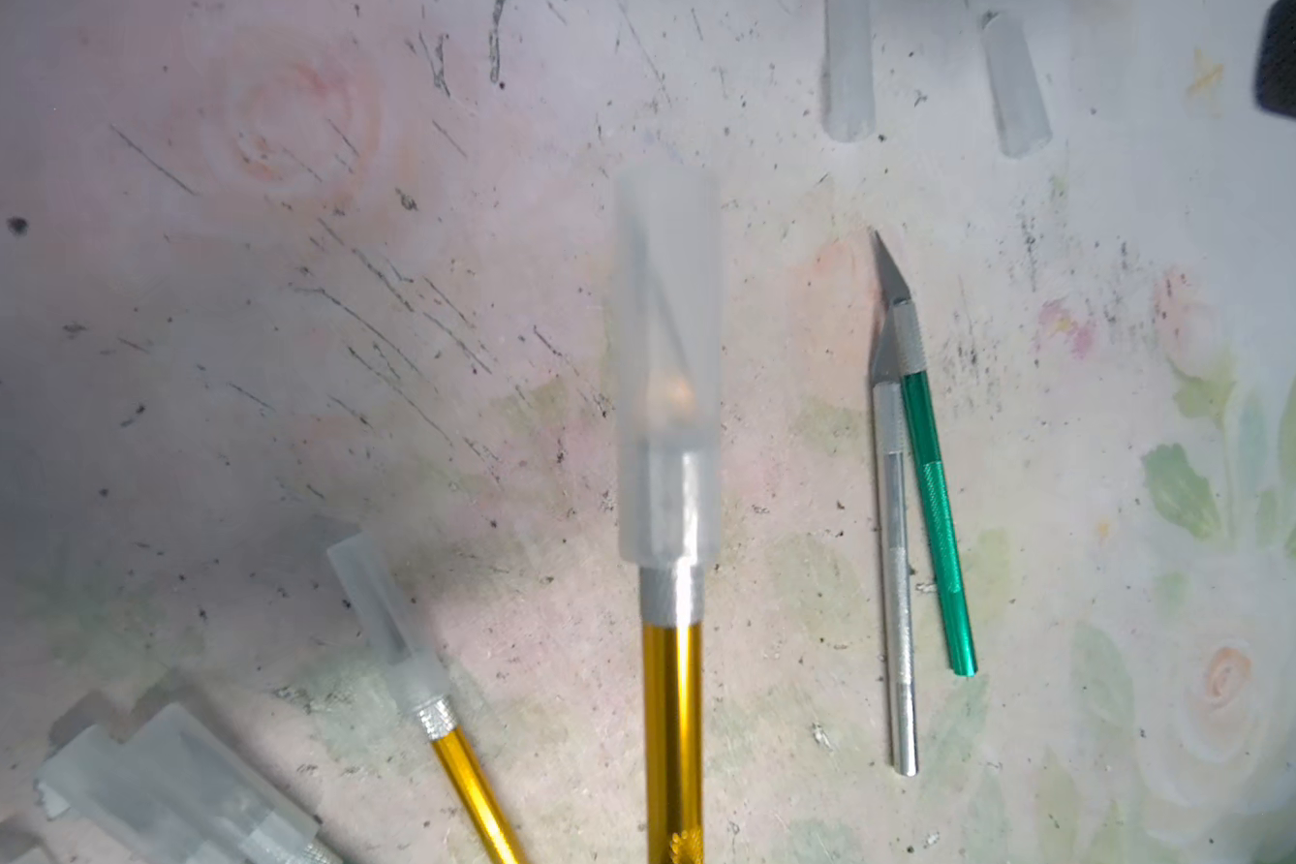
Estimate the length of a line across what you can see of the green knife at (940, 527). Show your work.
Actual span ≈ 12.4 cm
Endpoints: (891, 256), (968, 675)
Apparent span = sqrt((968 - 891)^2 + (675 - 256)^2) = 426 px
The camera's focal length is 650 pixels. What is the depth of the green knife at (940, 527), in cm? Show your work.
Depth = focal length * actual span / apparent span = 650 * 12.4 / 426 = 18.9 cm
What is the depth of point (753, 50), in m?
0.181
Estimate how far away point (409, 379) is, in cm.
15.1
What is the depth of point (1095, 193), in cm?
23.1
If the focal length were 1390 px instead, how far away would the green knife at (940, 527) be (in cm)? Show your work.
Depth = focal length * actual span / apparent span = 1390 * 12.4 / 426 = 40.5 cm
